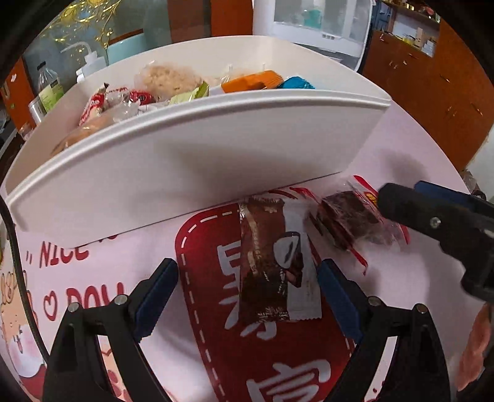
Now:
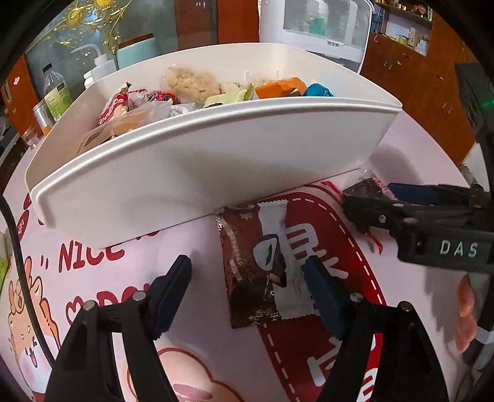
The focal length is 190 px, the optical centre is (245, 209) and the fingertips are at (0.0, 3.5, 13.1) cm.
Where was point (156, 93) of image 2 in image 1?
[132, 93]
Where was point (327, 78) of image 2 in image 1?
[310, 70]
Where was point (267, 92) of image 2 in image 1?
[233, 87]
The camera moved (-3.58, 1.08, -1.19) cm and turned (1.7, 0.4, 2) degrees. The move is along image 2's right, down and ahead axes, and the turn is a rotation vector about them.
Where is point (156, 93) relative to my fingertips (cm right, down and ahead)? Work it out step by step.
Match in image 1: (132, 93)
Lens distortion: too large to triangulate
Depth by eye ≈ 19.0 cm
Right of the camera ≈ -11.3 cm
Down from the camera ≈ -14.7 cm
Offset = (right, down, depth) - fingertips = (-11.3, -14.7, 19.0) - (0.0, 3.5, 13.1) = (-11.3, -18.2, 5.9) cm
Between the fingers? no
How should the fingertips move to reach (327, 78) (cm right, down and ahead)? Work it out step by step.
Match in image 1: (310, 70)
Lens distortion: too large to triangulate
Depth by eye ≈ 18.4 cm
Right of the camera ≈ 10.5 cm
Down from the camera ≈ -16.8 cm
Offset = (right, down, depth) - fingertips = (10.5, -16.8, 18.4) - (0.0, 3.5, 13.1) = (10.5, -20.3, 5.3) cm
Between the fingers? no
